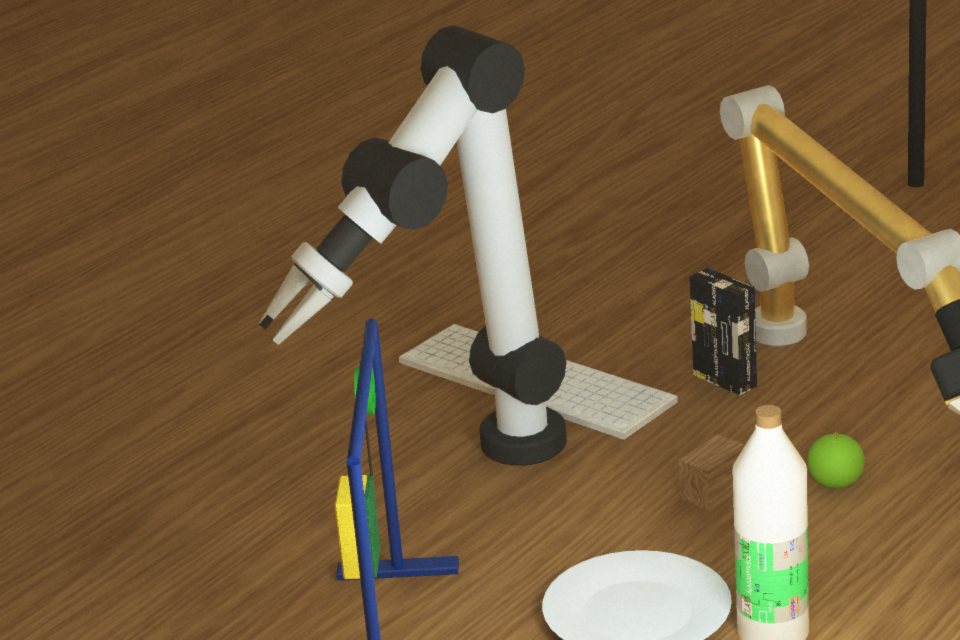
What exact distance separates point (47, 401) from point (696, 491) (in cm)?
104.8

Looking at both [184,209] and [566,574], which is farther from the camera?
[184,209]

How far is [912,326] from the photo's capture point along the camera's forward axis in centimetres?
357.7

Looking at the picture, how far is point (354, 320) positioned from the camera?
3739 millimetres

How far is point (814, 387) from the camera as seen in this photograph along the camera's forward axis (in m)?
3.43

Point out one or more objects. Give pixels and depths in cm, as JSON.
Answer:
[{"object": "box", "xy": [723, 331], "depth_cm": 340.0}, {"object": "block", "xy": [709, 472], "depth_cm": 312.4}]

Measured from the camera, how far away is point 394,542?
9.974ft

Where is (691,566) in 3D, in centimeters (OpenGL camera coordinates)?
(27.2, -31.7, -300.2)

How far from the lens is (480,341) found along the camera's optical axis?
327.7cm

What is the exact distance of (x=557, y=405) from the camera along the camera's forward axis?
340.9 centimetres

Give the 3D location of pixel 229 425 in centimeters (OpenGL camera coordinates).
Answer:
(-37.2, -15.7, -346.0)

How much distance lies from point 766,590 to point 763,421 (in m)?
0.22

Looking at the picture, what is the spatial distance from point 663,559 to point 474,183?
0.56m

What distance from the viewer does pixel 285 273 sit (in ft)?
12.84

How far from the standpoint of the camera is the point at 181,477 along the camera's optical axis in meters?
3.33

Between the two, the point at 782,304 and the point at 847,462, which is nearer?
the point at 847,462

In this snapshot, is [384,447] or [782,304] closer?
[384,447]

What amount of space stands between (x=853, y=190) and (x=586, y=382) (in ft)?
1.63
